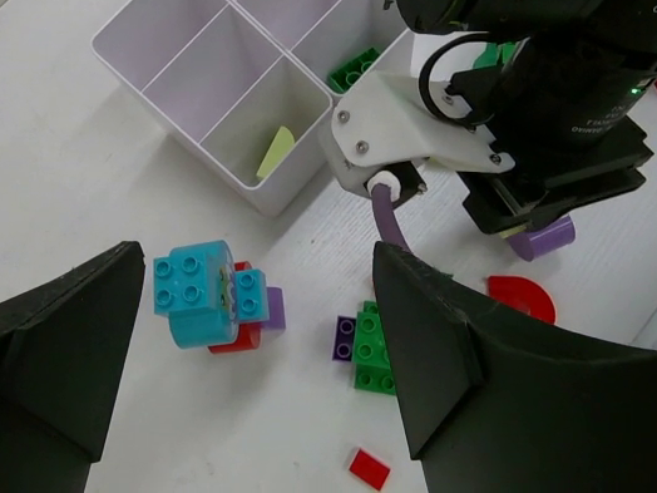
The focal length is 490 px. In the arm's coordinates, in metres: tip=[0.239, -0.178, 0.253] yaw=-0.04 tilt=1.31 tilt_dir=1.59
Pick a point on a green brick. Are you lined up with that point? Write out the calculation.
Green brick: pixel (371, 379)
Going straight down, the gripper lands at: (333, 342)
Gap right in the picture ≈ 0.025 m
Gap up in the picture ≈ -0.025 m
Picture right, in the arm's axes = (cos(yaw), sin(yaw)) = (cos(-0.04), sin(-0.04)) = (0.999, -0.040)
Picture up, in the arm's axes = (-sin(yaw), cos(yaw)) = (0.040, 0.999)
Move = gap right × picture right + gap up × picture up = 0.025 × (0.999, -0.040) + (-0.025) × (0.040, 0.999) = (0.024, -0.026) m
Goal = tip + move = (0.239, -0.178) + (0.024, -0.026) = (0.263, -0.204) m
Length of the move = √(0.024² + (-0.026)²) = 0.035 m
Lined up (within 0.02 m)? 0.035 ≥ 0.02, so no
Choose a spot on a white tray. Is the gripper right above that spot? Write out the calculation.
White tray: pixel (228, 44)
Going straight down, the gripper lands at: (333, 342)
Gap right in the picture ≈ -0.062 m
Gap up in the picture ≈ 0.220 m
Picture right, in the arm's axes = (cos(yaw), sin(yaw)) = (cos(-0.04), sin(-0.04)) = (0.999, -0.040)
Picture up, in the arm's axes = (-sin(yaw), cos(yaw)) = (0.040, 0.999)
Move = gap right × picture right + gap up × picture up = -0.062 × (0.999, -0.040) + 0.220 × (0.040, 0.999) = (-0.053, 0.222) m
Goal = tip + move = (0.239, -0.178) + (-0.053, 0.222) = (0.186, 0.044) m
Length of the move = √((-0.053)² + 0.222²) = 0.228 m
Lined up (within 0.02 m)? 0.228 ≥ 0.02, so no
